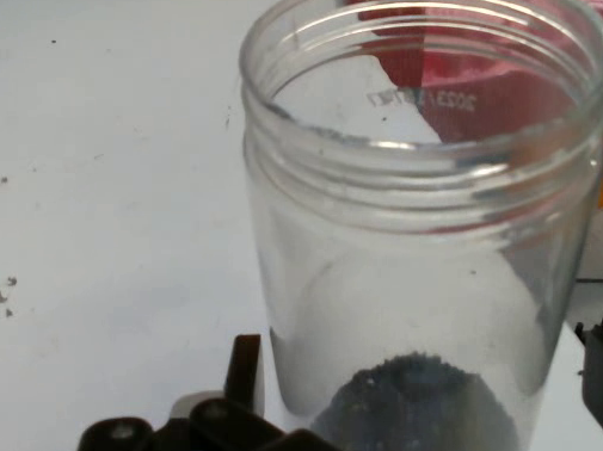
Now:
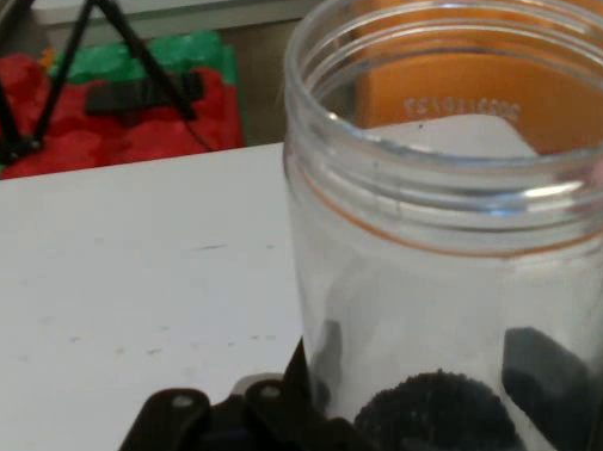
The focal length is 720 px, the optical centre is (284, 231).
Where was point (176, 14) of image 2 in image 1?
out of view
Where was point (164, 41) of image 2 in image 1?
out of view
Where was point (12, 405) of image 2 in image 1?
out of view
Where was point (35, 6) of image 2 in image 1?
out of view
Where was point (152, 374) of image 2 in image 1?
out of view
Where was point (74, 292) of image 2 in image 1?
out of view
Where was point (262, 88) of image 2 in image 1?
out of view
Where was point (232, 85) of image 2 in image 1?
out of view
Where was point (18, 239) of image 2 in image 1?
out of view
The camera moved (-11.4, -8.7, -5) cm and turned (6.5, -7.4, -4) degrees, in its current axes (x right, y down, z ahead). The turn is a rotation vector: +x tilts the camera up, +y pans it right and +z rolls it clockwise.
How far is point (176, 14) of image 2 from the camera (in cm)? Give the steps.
Match in image 1: out of view, so can't triangulate
Depth by eye ≈ 118.3 cm
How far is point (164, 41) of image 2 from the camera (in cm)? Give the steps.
Match in image 1: out of view, so can't triangulate
Depth by eye ≈ 113.4 cm
